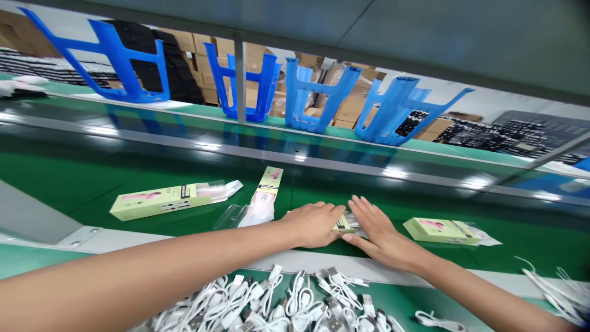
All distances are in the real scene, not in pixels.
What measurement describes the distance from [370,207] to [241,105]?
0.864 metres

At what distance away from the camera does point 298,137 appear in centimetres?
98.5

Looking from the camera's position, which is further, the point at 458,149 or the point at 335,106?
the point at 458,149

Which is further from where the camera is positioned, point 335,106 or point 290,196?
point 335,106

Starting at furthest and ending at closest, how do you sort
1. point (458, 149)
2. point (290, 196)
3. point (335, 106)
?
point (458, 149), point (335, 106), point (290, 196)

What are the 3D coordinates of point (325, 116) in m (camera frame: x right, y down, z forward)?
(0.208, -0.399, 0.870)

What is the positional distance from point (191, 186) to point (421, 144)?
1.492 meters

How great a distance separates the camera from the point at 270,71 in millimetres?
766

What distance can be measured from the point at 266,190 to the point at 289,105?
779mm

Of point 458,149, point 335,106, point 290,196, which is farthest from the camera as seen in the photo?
point 458,149

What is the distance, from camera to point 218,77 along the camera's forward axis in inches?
29.99

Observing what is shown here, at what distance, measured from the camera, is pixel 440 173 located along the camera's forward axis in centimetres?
115.7

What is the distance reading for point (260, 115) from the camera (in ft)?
3.115

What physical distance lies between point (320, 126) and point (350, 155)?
38.4 cm

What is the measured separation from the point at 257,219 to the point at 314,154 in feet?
2.946

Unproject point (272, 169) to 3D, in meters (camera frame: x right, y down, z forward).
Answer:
(-0.053, 0.015, 0.423)

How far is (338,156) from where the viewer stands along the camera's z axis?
1112 millimetres

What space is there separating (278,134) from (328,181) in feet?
2.278

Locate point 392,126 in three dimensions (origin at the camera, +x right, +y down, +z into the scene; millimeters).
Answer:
(751, -384, 1061)

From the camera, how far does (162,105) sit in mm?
945

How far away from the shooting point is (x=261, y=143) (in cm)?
102.4

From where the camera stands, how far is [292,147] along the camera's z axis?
1.057m
